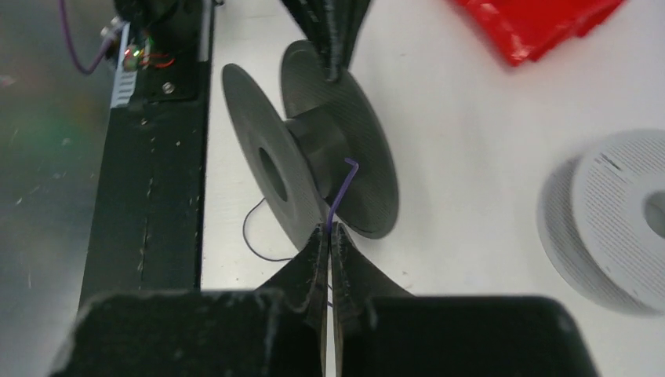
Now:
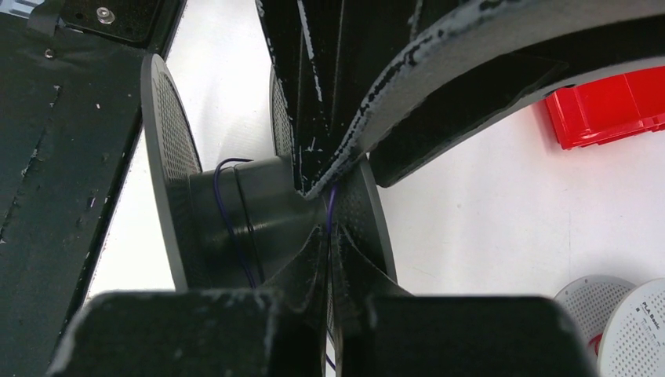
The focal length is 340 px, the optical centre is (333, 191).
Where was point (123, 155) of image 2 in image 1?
[200, 168]
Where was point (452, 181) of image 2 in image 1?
[432, 120]
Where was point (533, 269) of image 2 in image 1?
[519, 166]
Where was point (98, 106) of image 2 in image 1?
[178, 143]
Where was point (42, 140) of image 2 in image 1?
[153, 173]
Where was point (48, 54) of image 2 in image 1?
[143, 121]
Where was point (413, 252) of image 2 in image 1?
[415, 178]
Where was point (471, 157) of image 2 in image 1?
[442, 99]
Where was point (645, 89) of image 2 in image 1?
[579, 0]
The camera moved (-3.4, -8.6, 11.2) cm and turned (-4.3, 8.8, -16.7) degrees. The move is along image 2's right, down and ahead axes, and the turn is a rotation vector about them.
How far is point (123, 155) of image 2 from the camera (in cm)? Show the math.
Same point in image 1: (200, 168)
Lens distortion: small
With the camera's turn undone = (200, 168) rotated by (4.3, -8.8, 16.7) degrees = (152, 91)
Disparity in y = 91 - 155 = -64 px
Pixels from centre = 91 - 191 = -100 px
Depth = (focal length * move down - pixels from centre * move ahead) / disparity = (340 * (-8.6) - (-100) * 11.2) / (-64) = (-2924 - (-1120)) / (-64) = -1804 / (-64) = 28.2 cm
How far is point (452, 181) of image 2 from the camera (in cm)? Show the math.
Same point in image 1: (432, 120)
Lens distortion: small
With the camera's turn undone = (432, 120) rotated by (4.3, -8.8, 16.7) degrees = (398, 120)
Disparity in y = 120 - 181 = -61 px
Pixels from centre = 120 - 191 = -71 px
Depth = (focal length * move down - pixels from centre * move ahead) / disparity = (340 * (-8.6) - (-71) * 11.2) / (-61) = (-2924 - (-795.2)) / (-61) = -2128.8 / (-61) = 34.9 cm
